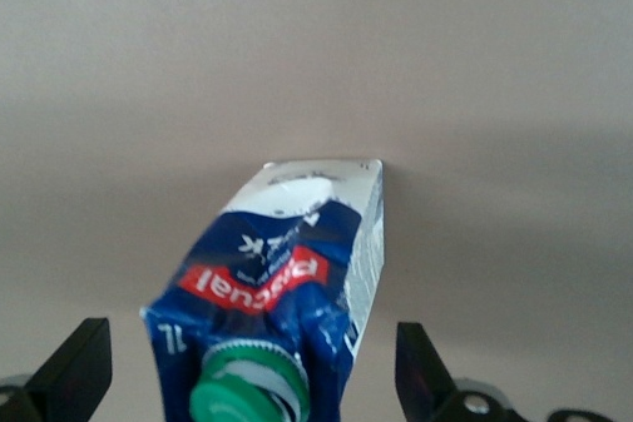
[request] Camera-to-milk at column 281, row 281 range? Give it in cm.
[reply] 15.2 cm
[request] The gripper should point straight at the milk at column 281, row 281. How far must it move in each in-plane direction? Give it in cm.
[reply] Right by 0.8 cm, up by 2.2 cm
